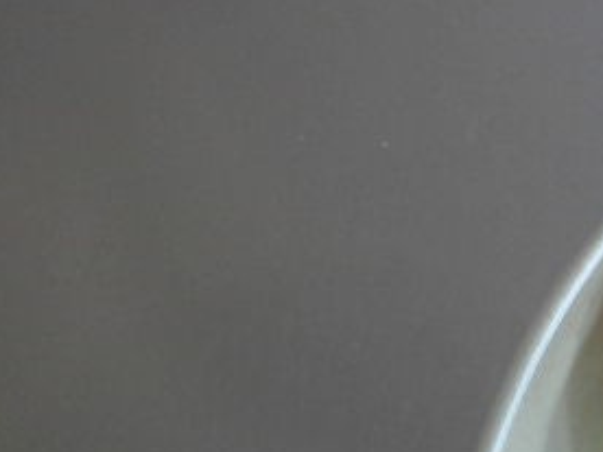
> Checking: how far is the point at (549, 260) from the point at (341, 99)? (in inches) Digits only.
3.2
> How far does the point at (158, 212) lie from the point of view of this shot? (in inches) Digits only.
11.3
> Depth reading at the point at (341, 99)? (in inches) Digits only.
11.6
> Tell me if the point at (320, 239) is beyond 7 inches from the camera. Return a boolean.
true
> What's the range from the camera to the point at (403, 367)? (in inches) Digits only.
11.9
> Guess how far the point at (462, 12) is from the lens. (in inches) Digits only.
11.8
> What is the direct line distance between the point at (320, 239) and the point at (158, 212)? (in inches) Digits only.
1.8
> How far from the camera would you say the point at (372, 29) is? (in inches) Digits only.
11.6
